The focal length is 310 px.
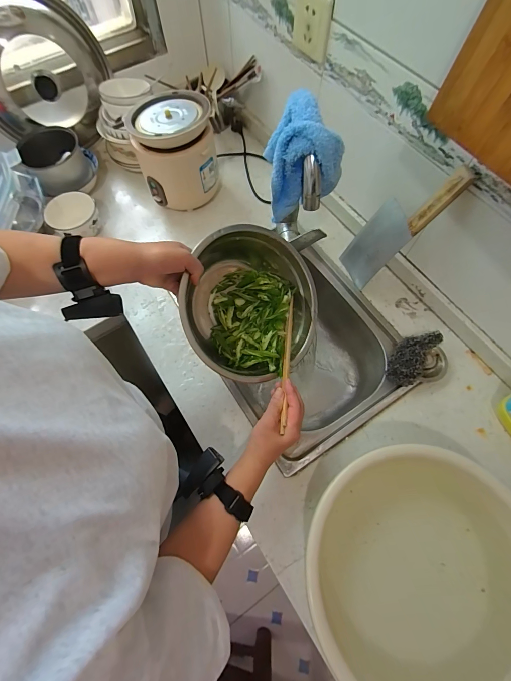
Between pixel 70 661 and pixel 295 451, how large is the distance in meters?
0.424

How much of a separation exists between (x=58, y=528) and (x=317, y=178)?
437mm

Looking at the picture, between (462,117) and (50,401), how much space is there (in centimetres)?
50.7

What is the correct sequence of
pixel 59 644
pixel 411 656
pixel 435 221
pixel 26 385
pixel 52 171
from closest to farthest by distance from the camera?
pixel 59 644
pixel 26 385
pixel 411 656
pixel 435 221
pixel 52 171

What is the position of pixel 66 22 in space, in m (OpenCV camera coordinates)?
(-0.413, -0.695, 0.668)

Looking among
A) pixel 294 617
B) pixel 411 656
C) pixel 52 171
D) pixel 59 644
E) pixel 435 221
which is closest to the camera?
pixel 59 644

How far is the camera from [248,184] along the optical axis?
781 mm

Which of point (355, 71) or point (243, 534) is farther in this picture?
point (243, 534)

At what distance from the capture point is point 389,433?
0.552 m

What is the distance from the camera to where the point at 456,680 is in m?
0.387

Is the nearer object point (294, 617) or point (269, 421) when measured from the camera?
point (269, 421)

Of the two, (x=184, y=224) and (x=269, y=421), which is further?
(x=184, y=224)

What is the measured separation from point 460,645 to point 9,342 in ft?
2.125

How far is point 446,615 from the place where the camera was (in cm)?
43.4

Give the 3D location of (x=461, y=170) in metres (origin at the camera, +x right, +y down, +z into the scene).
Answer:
(0.297, -0.246, 0.442)

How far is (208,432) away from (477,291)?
0.594 meters

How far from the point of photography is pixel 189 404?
0.578 meters

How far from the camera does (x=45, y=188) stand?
2.288ft

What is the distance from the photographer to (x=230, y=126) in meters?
0.847

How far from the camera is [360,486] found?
0.511 metres

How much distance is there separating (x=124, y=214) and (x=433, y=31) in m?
1.255

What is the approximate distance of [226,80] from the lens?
0.798 meters

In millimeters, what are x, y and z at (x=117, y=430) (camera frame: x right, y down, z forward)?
(-117, 76, 261)
